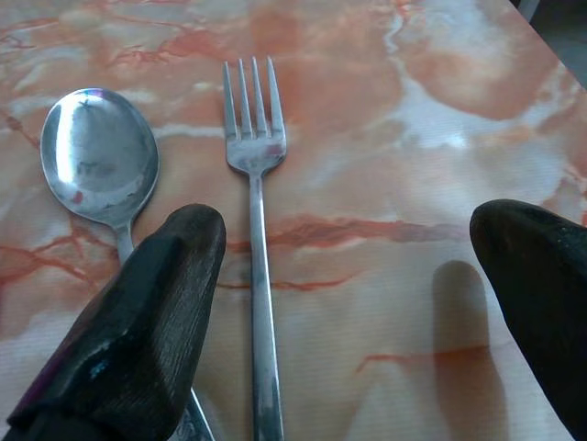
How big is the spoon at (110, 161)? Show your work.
Real span ≈ 4.3 cm
Endpoints: (66, 206), (148, 125)
Span in the image = √((148 − 66)² + (206 − 125)²) = 115 px
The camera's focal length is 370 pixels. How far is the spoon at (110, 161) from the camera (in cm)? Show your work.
Depth = focal length × real span / span in the image = 370 × 4.3 / 115 = 13.8 cm
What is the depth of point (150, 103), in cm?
16.4
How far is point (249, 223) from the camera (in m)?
0.12
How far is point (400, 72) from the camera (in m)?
0.16
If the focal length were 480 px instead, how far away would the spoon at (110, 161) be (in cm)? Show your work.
Depth = focal length × real span / span in the image = 480 × 4.3 / 115 = 17.9 cm
